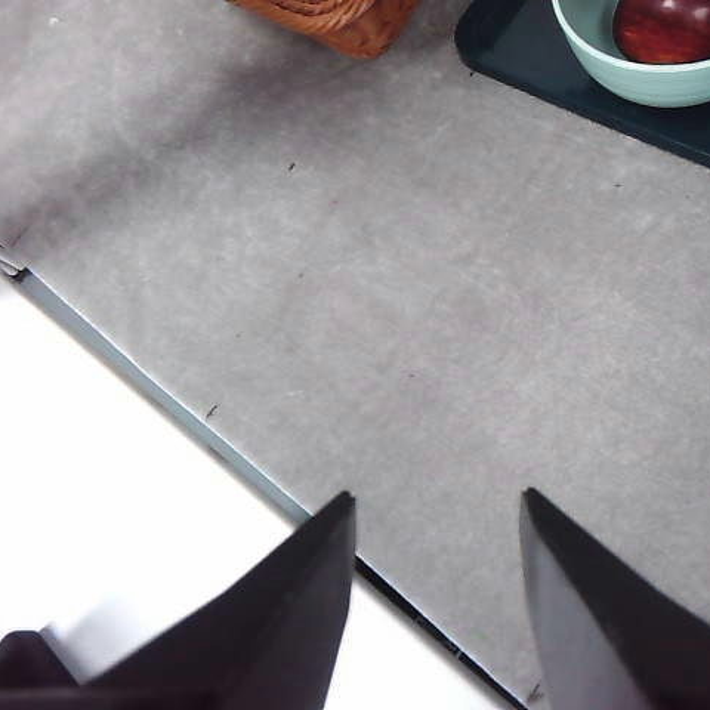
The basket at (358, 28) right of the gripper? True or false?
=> False
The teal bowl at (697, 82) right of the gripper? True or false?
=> True
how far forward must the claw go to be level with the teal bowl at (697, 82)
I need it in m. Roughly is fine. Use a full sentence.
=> The approach depth from the fingertips to the teal bowl at (697, 82) is about 0.21 m.
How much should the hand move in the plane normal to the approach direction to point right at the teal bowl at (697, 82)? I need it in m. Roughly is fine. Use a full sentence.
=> To line the gripper up with the teal bowl at (697, 82) in its own frame, it should move 0.11 m to the right and 0.08 m up.
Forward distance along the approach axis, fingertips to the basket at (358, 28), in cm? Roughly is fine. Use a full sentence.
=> Along the gripper's pointing direction, the basket at (358, 28) lies ahead of the fingertips by 32 cm.
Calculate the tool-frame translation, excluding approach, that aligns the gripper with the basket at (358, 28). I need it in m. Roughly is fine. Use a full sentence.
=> Aligning the claw with the basket at (358, 28) in gripper coordinates takes 0.04 m to the left and 0.11 m up.
